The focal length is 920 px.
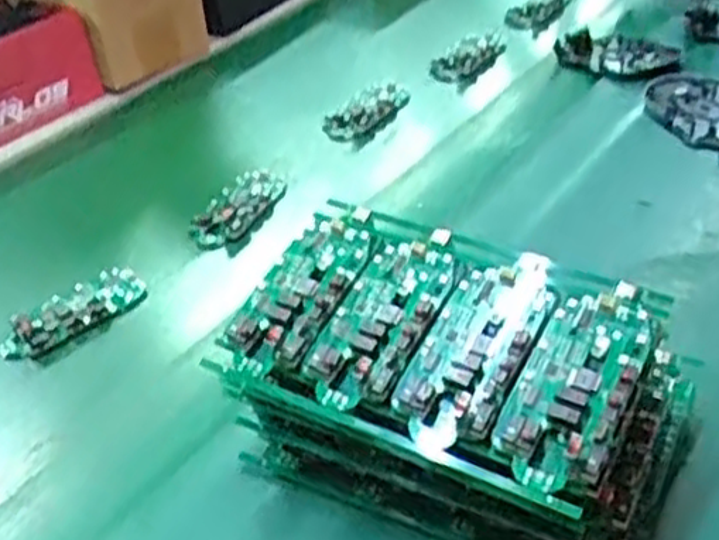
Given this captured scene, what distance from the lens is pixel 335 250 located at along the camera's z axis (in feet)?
1.54

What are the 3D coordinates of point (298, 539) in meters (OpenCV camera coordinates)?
(-0.029, 0.128, 0.440)

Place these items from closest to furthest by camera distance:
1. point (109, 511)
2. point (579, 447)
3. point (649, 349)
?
point (579, 447), point (649, 349), point (109, 511)

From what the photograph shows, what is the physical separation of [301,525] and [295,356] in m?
0.08

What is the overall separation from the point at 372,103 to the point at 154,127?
205mm

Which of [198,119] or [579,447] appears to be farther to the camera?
[198,119]

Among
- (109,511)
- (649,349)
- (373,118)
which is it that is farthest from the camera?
(373,118)

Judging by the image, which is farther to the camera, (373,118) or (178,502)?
(373,118)

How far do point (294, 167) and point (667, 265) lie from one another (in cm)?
29.2

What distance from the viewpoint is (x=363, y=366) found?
1.371 feet

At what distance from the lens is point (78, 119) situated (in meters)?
0.82

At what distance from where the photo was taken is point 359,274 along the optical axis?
0.46 metres

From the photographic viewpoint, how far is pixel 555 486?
373 millimetres

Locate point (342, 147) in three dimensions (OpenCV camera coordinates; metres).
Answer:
(-0.014, -0.102, 0.767)

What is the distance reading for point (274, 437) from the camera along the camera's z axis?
46.2 cm

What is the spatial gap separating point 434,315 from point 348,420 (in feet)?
0.21

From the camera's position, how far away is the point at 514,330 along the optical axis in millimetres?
416

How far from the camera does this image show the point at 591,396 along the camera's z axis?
391mm

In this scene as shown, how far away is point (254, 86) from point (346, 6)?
0.29m

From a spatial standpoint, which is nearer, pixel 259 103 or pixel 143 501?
pixel 143 501

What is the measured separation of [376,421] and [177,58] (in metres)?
0.58

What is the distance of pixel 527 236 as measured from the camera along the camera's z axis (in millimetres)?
657

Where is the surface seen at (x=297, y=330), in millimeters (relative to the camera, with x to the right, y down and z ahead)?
(-29, 28, 438)
